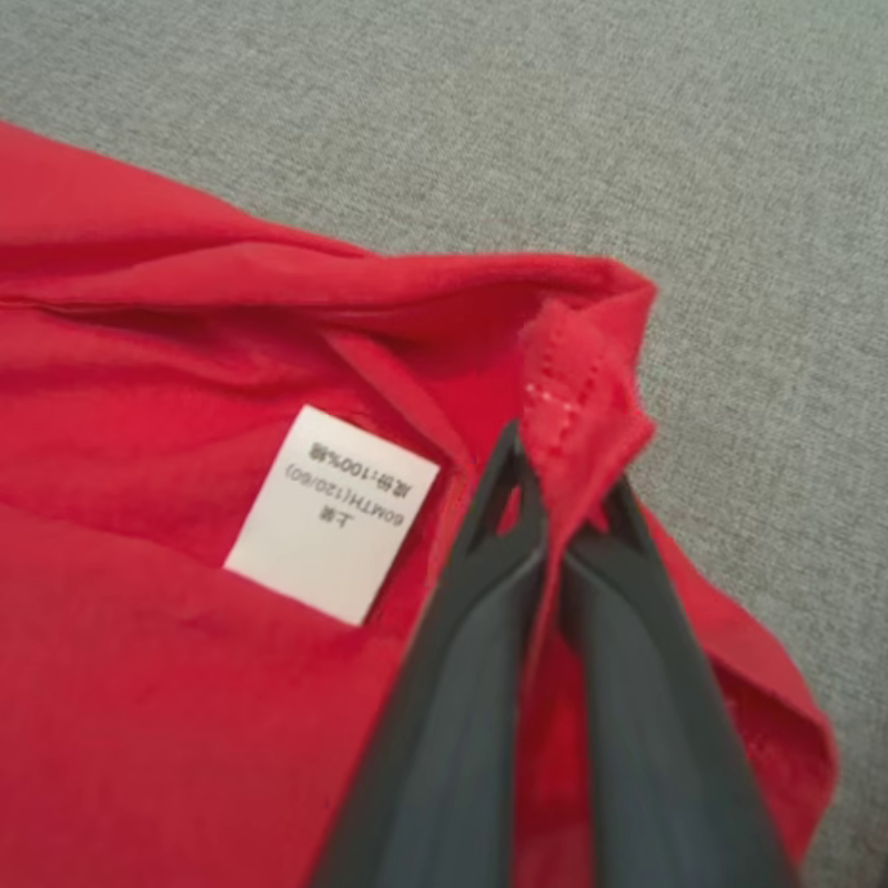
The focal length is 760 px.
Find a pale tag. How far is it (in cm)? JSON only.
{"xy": [344, 490], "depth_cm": 12.5}
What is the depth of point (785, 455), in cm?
15.1
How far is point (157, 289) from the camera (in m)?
0.144
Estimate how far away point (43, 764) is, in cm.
11.1
